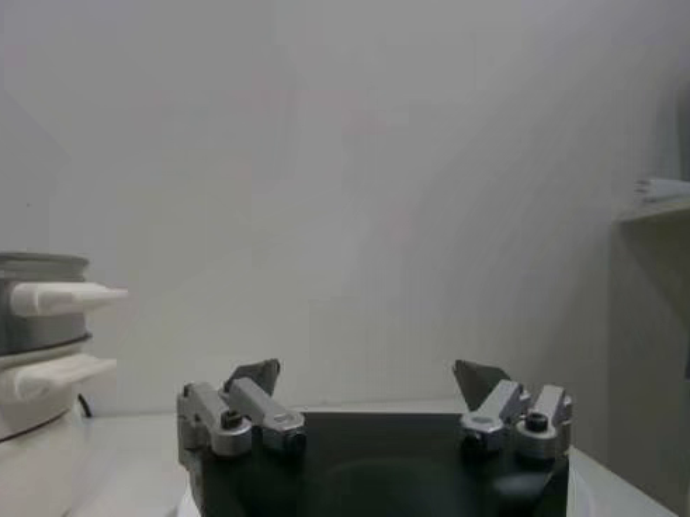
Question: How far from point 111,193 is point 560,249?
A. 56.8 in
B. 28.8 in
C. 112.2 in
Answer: B. 28.8 in

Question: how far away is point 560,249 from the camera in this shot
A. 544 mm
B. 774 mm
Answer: B. 774 mm

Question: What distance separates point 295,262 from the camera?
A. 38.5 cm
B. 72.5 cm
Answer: B. 72.5 cm

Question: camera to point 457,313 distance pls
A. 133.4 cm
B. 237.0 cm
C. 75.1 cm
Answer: C. 75.1 cm

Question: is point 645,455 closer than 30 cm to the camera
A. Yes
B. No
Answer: B. No

